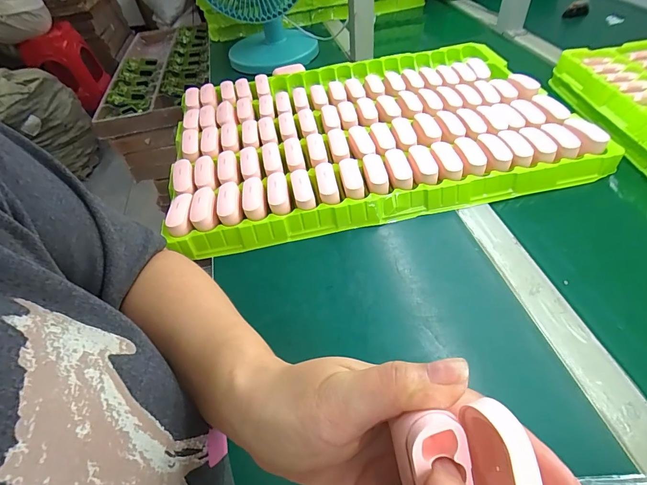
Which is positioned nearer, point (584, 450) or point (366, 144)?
point (584, 450)

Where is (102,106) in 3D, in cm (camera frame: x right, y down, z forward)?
(-58.0, -35.7, 92.1)

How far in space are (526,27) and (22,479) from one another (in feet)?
3.201

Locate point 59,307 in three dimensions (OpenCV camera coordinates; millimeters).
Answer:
(-134, 33, 179)

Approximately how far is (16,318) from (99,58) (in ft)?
8.135

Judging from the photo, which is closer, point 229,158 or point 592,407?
point 592,407

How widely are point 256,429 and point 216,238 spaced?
0.299m

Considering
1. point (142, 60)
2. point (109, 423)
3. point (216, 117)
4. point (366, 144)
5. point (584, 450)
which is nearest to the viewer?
point (109, 423)

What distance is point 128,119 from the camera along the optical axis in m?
0.905

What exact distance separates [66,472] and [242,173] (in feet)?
1.225

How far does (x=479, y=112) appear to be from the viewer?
1.655 ft

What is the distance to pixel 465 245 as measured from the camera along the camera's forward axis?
15.24 inches

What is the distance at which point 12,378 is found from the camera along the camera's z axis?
140 mm

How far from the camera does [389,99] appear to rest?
1.804 ft

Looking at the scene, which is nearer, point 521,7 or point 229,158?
point 229,158

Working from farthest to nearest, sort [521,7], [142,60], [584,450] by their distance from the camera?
[142,60] > [521,7] > [584,450]

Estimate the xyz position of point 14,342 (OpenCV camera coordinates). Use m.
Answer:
(-0.130, 0.042, 0.148)

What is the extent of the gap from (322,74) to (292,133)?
220mm

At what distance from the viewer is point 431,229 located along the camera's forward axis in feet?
1.361

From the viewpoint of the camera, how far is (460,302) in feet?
1.124

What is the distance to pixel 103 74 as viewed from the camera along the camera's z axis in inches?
80.98

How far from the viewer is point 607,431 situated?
267 millimetres

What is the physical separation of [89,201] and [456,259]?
0.335 m
